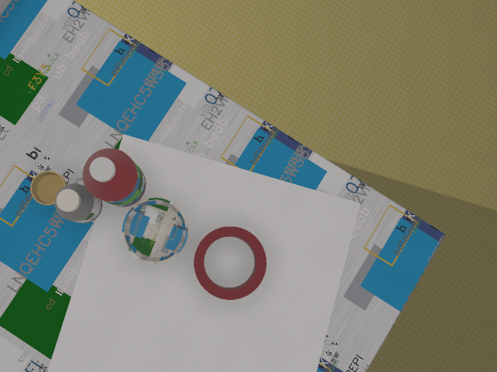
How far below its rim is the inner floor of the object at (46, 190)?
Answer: Approximately 2 centimetres.
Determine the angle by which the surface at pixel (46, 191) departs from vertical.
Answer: Approximately 90°.
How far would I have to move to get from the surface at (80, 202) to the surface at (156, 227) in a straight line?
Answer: Approximately 14 centimetres.
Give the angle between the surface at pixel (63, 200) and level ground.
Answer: Approximately 0°.
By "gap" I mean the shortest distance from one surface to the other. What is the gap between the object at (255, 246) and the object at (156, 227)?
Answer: Approximately 2 centimetres.
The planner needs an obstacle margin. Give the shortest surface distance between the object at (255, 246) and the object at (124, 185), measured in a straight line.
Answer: Approximately 11 centimetres.
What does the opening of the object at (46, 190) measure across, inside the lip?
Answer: Approximately 5 centimetres.
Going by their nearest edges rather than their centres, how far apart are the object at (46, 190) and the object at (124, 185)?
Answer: Approximately 5 centimetres.
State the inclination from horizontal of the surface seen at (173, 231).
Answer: Approximately 0°.
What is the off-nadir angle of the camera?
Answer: Approximately 6°.
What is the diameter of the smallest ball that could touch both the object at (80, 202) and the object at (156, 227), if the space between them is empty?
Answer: Approximately 4 centimetres.
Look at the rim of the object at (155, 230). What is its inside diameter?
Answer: Approximately 9 centimetres.
